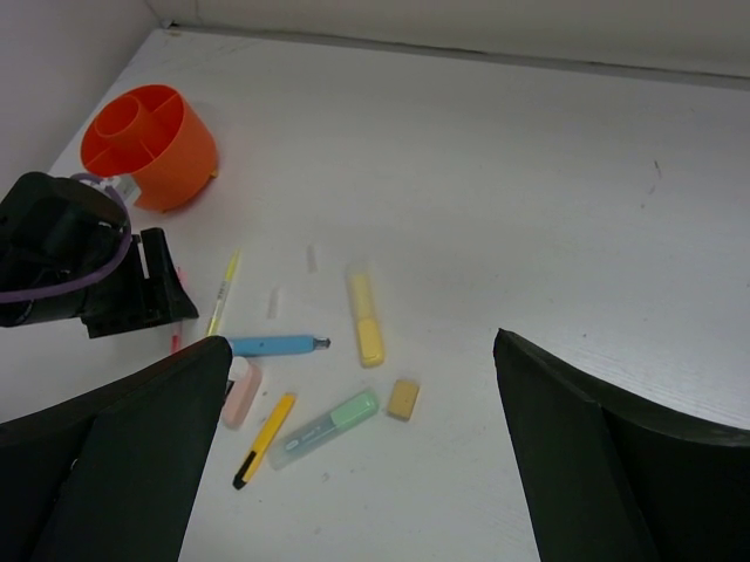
In a NumPy image array indexed as img[row, col] with row 0 at the top, is the row index of the yellow highlighter at pixel (360,292) larger than that of the yellow pen at pixel (285,404)?
No.
Sweeping the gripper from the image's right edge toward its left edge, which object does it meet first, the white-pink eraser at pixel (243,391) or the yellow highlighter at pixel (360,292)?
The yellow highlighter.
Putting the tan eraser at pixel (404,392) and the yellow pen at pixel (285,404) in a lunchbox without changing their sideways order in the image, on which side does the yellow pen at pixel (285,404) end up: left or right?
Left.
Reading the scene right to left like a line of text, which comes first, the tan eraser at pixel (404,392) or the white-pink eraser at pixel (243,391)?
The tan eraser.
